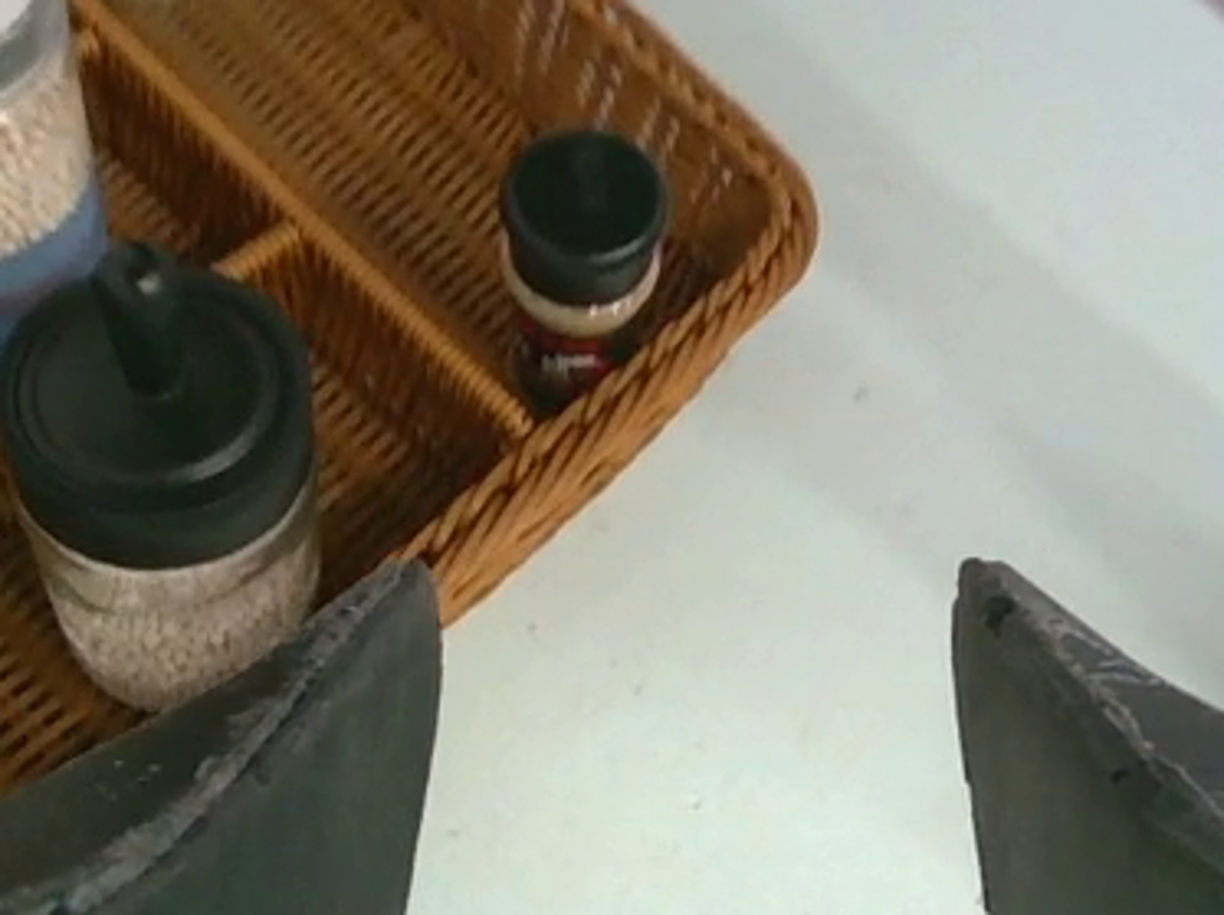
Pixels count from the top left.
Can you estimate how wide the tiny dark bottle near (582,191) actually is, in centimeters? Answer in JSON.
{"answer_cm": 3.7}

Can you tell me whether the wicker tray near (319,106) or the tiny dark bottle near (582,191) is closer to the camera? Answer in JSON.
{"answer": "tiny dark bottle"}

